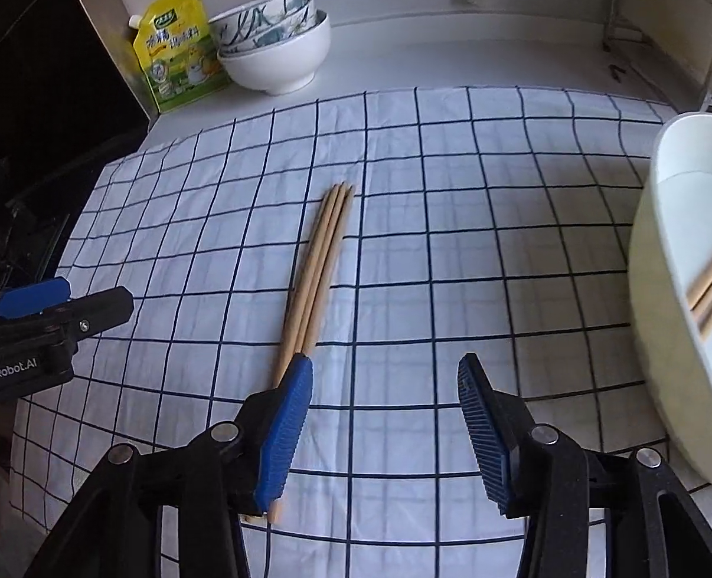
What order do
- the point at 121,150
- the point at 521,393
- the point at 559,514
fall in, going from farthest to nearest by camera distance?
the point at 121,150
the point at 521,393
the point at 559,514

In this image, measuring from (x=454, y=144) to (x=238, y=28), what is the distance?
246 mm

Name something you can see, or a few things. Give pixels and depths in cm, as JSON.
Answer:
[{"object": "cream round basin", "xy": [672, 256], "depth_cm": 11.3}]

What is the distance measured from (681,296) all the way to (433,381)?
13.7cm

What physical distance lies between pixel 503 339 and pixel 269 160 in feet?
0.829

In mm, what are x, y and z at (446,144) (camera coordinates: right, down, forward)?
(75, -122, 281)

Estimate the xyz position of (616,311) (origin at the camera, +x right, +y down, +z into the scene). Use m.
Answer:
(0.164, 0.015, 0.187)

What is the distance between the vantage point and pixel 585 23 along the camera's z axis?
317 millimetres

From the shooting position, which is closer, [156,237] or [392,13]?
[156,237]

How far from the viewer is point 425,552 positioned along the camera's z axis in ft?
0.494

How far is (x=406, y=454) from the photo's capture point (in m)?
0.180

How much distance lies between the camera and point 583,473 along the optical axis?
0.058 m

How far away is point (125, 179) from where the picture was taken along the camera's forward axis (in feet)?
1.204

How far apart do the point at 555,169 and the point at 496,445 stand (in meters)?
0.254

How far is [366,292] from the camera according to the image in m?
0.233

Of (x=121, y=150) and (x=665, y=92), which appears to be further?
(x=121, y=150)

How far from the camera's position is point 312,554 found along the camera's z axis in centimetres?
16.0

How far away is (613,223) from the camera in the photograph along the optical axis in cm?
21.5
